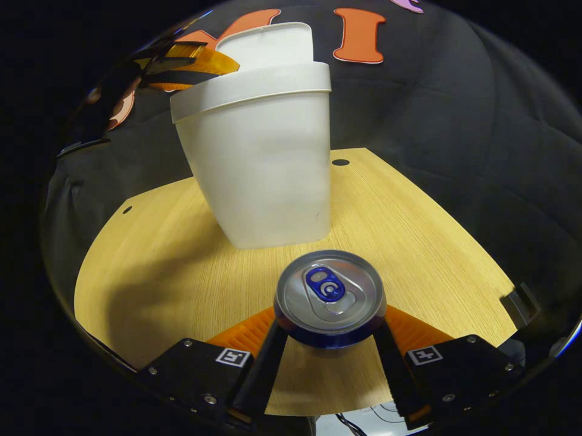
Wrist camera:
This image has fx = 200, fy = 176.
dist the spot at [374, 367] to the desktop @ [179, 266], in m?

About 0.330 meters.

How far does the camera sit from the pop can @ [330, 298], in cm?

Somewhere near 9.1 centimeters.

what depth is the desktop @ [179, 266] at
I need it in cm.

About 29.1 centimeters from the camera.

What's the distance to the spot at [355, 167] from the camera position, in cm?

48.4 centimeters, roughly.

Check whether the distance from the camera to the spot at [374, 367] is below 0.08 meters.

No.

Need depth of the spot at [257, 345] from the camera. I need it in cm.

The spot at [257, 345] sits about 8.6 centimeters away.

